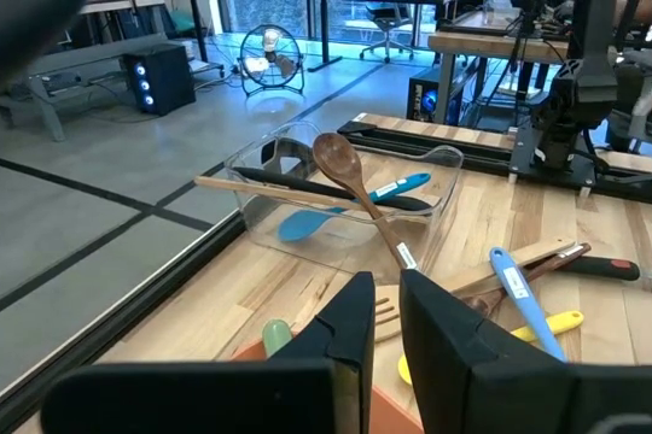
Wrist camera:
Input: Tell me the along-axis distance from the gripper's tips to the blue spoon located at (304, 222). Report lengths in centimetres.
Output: about 36 cm
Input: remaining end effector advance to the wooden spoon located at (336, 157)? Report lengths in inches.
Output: about 14 in
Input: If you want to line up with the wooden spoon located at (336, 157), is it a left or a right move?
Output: left
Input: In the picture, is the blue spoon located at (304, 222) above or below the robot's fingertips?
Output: above
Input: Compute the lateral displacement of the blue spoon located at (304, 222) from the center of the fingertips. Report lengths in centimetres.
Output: 7 cm to the left
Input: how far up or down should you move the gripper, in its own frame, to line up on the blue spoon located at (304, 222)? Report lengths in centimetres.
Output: 11 cm down
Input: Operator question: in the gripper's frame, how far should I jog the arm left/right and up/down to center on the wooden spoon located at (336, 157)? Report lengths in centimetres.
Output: 3 cm to the left and 3 cm down
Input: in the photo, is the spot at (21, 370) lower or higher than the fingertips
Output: lower
